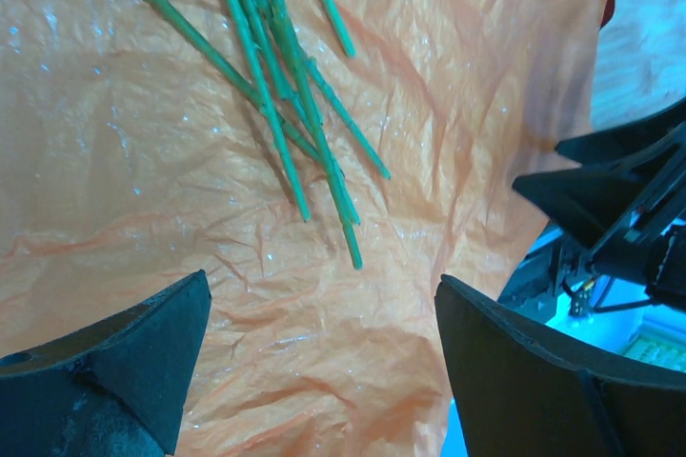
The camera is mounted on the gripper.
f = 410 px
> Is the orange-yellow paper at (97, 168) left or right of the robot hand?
left
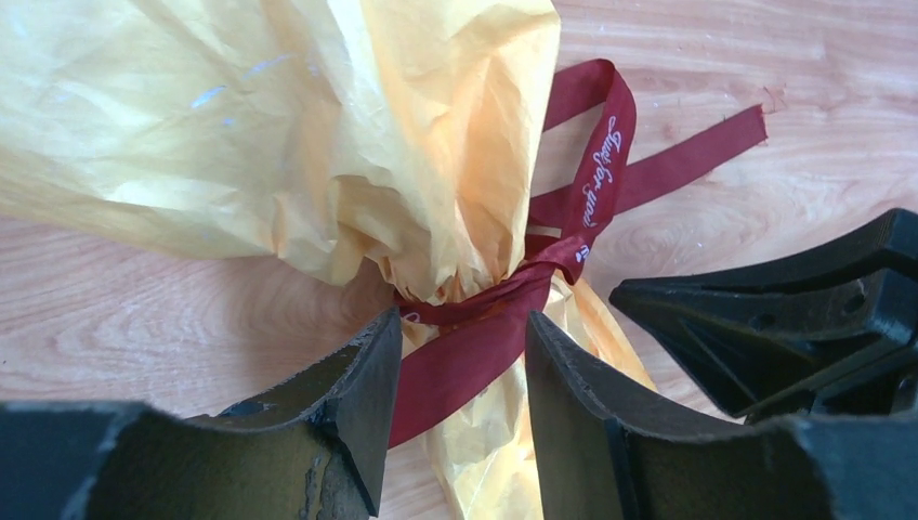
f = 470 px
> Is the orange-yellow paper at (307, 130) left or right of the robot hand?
left
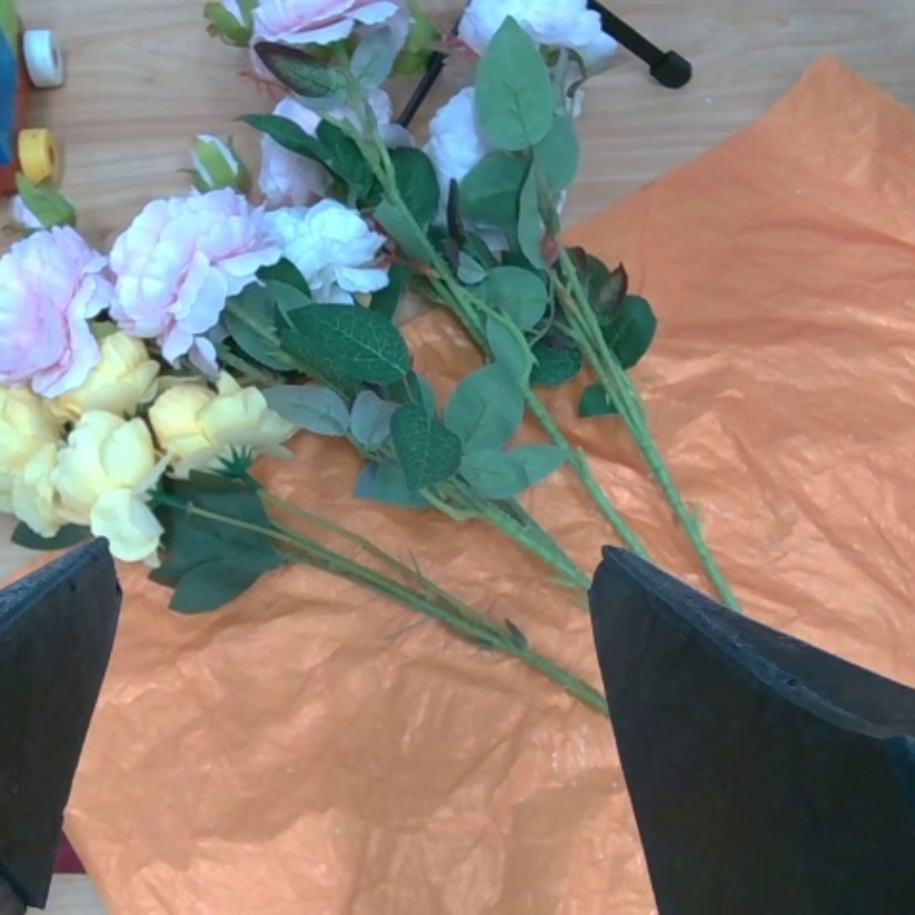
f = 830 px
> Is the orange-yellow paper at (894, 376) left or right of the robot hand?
right
